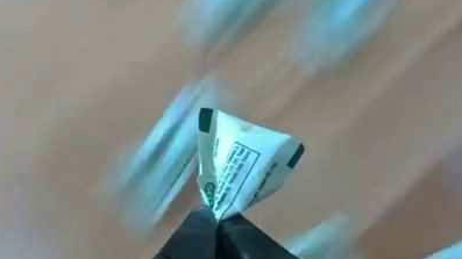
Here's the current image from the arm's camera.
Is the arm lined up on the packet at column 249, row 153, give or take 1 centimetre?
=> No.
